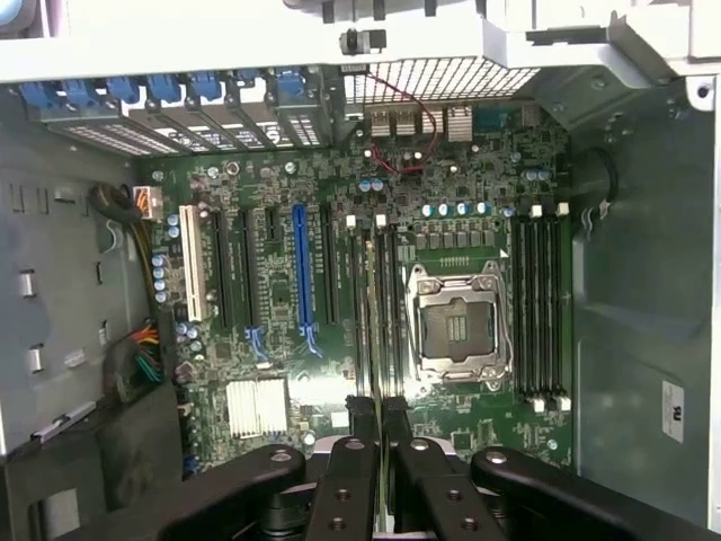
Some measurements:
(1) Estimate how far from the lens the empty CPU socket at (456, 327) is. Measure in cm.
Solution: 34.5 cm
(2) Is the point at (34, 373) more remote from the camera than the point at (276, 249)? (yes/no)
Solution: No
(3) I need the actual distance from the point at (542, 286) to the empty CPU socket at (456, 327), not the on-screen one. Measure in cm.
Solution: 7.3 cm
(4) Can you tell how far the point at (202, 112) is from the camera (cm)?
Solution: 23.2 cm
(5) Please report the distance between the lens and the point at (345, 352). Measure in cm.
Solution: 34.9 cm
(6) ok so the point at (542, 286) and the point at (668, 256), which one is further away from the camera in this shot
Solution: The point at (542, 286)
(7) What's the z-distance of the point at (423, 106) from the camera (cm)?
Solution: 30.1 cm
